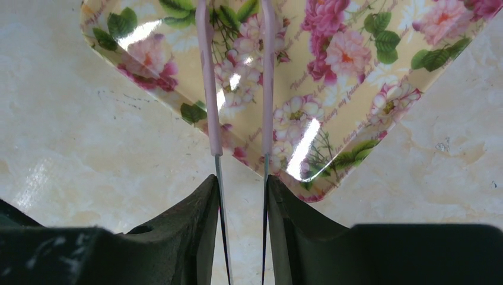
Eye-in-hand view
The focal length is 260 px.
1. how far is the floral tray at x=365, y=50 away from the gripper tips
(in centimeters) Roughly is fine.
12
